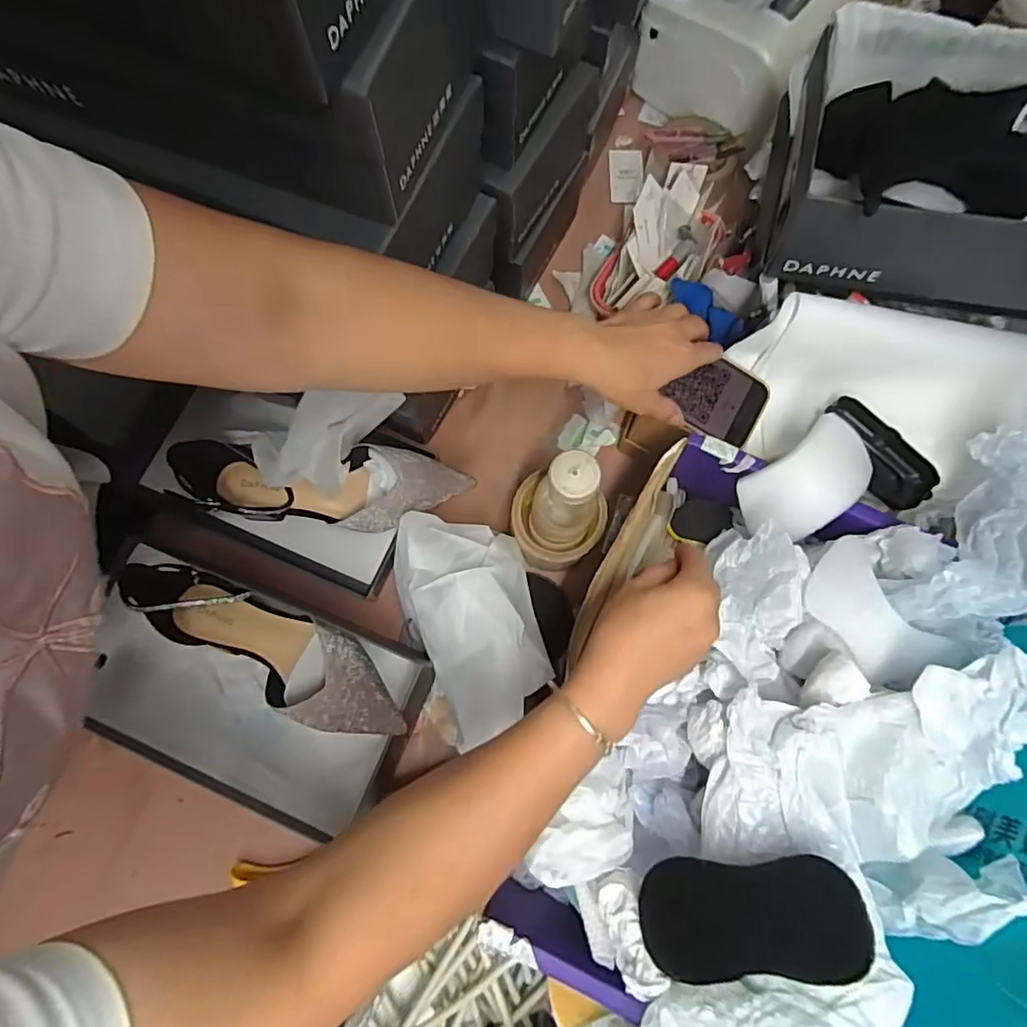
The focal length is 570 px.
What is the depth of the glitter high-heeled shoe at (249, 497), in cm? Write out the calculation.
Opposite edges: (174, 473), (472, 483)
True span across the view ≈ 28.0 cm
Span in the image = √((472 - 174)² + (483 - 473)²) = 298 px
Depth = focal length · true span / span in the image = 570 · 28.0 / 298 = 53.6 cm
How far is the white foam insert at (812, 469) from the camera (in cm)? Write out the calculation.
Opposite edges: (748, 531), (862, 440)
True span across the view ≈ 11.6 cm
Span in the image = √((862 - 748)² + (531 - 440)²) = 146 px
Depth = focal length · true span / span in the image = 570 · 11.6 / 146 = 45.3 cm
